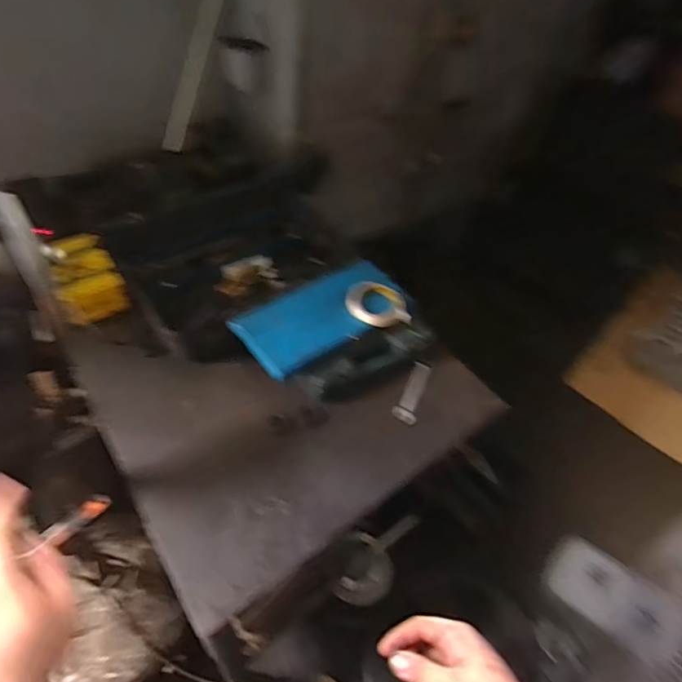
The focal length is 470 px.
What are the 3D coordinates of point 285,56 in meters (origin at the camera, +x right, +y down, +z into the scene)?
(-0.126, -0.648, 1.029)

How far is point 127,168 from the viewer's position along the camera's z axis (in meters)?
1.13

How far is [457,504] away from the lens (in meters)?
1.39

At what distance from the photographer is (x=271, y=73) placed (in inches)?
42.67

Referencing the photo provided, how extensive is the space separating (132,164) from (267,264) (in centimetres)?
45.8

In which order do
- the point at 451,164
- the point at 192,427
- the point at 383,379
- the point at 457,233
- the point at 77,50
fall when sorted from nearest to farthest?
the point at 192,427 → the point at 383,379 → the point at 77,50 → the point at 451,164 → the point at 457,233

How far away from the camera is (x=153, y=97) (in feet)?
3.65

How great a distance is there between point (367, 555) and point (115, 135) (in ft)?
4.12

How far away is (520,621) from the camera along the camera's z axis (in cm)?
132.1

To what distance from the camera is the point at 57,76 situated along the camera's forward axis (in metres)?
1.04

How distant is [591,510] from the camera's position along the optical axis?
6.379ft

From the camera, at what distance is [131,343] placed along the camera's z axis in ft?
3.11

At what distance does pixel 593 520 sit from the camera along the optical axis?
1.92m

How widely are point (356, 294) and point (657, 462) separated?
4.463ft

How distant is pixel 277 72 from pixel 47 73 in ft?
1.73

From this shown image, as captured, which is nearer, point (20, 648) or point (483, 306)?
point (20, 648)

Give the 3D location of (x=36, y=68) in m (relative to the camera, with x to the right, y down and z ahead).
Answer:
(-0.692, -0.619, 1.014)

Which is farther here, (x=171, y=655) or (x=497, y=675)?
(x=171, y=655)

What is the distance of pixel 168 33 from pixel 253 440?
0.98m

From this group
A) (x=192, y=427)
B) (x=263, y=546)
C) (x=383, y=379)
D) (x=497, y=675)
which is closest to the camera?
(x=497, y=675)

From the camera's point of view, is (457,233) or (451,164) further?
(457,233)

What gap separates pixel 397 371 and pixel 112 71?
97.6 centimetres

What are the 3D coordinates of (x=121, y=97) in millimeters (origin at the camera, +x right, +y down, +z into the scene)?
(-536, -593, 1097)
